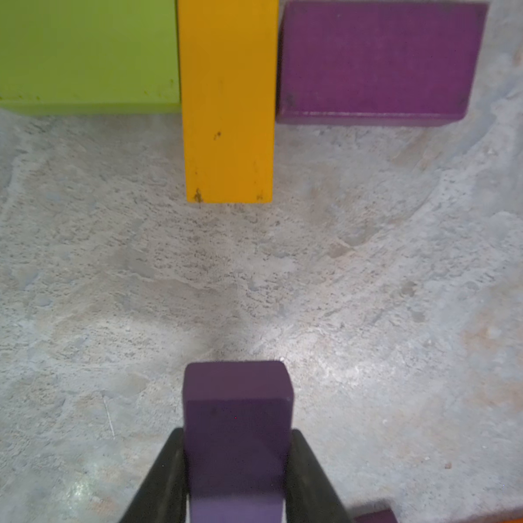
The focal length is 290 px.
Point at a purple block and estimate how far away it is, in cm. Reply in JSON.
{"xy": [378, 62], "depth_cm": 8.7}
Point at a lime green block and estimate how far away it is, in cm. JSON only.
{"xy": [73, 57], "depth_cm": 8.8}
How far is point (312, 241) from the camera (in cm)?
11.5
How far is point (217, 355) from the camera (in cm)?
12.9
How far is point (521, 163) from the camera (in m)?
0.106
